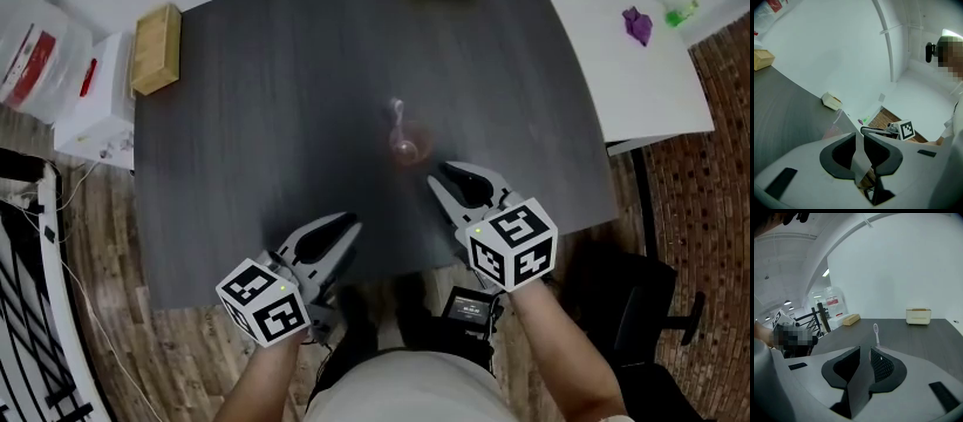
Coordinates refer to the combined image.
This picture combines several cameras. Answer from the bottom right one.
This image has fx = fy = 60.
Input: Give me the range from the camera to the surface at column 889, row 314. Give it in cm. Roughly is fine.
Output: 63 centimetres.
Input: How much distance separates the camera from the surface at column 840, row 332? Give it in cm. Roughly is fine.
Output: 62 centimetres.
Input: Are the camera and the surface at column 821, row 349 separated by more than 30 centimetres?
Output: Yes.
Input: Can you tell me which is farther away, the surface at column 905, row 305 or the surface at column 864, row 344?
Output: The surface at column 905, row 305.
